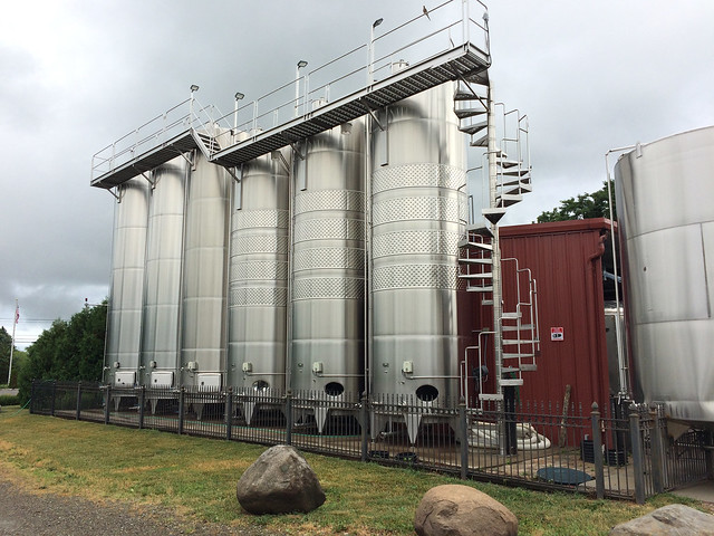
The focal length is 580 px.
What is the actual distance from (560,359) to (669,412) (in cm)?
575

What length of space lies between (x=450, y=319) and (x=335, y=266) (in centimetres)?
457

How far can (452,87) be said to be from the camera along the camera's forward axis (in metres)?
17.8

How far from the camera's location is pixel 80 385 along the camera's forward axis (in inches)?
966

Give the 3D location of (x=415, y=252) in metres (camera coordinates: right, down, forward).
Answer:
(1.69, -0.44, 16.77)

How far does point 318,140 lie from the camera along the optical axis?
2020 cm

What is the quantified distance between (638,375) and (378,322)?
721 centimetres

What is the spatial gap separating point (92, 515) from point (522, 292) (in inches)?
516

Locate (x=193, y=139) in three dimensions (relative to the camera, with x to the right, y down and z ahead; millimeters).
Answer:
(-7035, -5547, 24969)

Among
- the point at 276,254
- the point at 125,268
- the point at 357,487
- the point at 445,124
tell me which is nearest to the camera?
the point at 357,487

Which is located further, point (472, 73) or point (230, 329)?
point (230, 329)

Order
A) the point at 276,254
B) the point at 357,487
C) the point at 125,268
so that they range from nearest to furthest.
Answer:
1. the point at 357,487
2. the point at 276,254
3. the point at 125,268

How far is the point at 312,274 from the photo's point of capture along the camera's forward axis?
19281 mm

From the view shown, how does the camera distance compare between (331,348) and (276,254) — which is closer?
(331,348)

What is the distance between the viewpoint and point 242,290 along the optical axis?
71.7 feet

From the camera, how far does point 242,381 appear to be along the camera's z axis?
21.0 m

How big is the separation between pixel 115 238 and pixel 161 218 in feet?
15.0

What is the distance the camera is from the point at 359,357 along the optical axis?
18781mm

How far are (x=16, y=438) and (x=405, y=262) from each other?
1442 cm

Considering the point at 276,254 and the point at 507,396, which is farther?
the point at 276,254

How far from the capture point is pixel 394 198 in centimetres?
1731

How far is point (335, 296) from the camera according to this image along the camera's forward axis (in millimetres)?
18906

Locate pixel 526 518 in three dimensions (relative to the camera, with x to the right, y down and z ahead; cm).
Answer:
(254, 377, 873)
